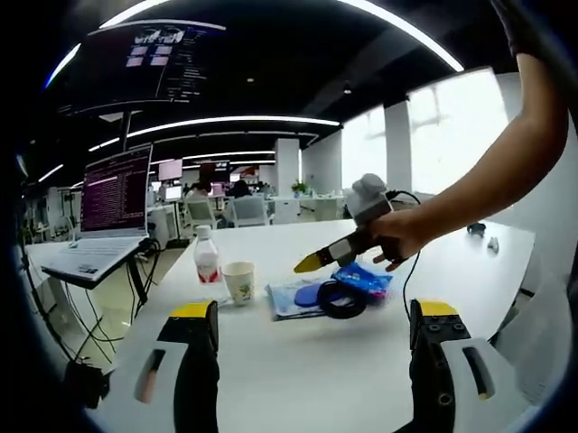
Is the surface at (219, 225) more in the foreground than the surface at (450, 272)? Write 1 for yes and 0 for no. 0
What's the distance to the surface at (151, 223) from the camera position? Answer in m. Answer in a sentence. The surface at (151, 223) lies at roughly 2.48 meters from the camera.
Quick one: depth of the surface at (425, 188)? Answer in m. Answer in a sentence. The surface at (425, 188) lies at roughly 2.56 meters from the camera.
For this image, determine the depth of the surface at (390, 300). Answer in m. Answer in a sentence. The depth of the surface at (390, 300) is 0.38 meters.
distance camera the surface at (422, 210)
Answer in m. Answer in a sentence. Seen from the camera, the surface at (422, 210) lies at a depth of 0.24 meters.
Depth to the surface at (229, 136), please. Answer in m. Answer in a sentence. The distance from the camera to the surface at (229, 136) is 5.13 meters.
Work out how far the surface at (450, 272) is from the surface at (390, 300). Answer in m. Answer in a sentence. Between the surface at (450, 272) and the surface at (390, 300), the distance is 0.27 meters.
